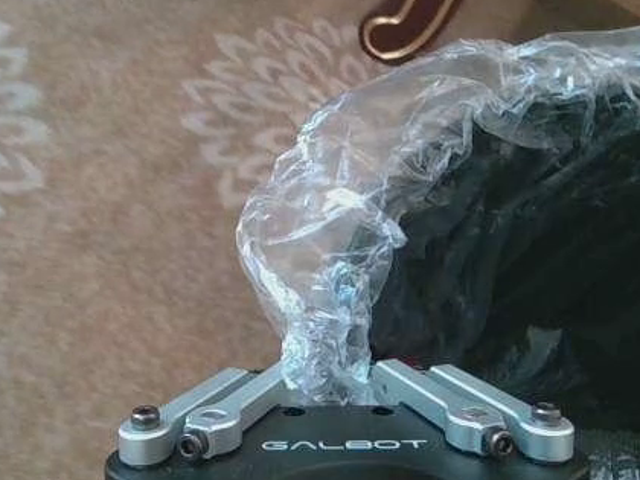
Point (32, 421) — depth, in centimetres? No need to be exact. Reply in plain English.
It's 40 centimetres away.
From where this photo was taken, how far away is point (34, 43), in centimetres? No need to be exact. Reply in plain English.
The camera is 58 centimetres from point (34, 43).
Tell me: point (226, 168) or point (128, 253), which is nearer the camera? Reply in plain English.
Point (128, 253) is closer.
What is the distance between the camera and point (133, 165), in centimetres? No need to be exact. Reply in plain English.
Its depth is about 54 centimetres.
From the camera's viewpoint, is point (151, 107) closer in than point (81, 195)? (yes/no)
No.
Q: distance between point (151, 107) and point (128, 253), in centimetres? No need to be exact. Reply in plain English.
Roughly 18 centimetres.
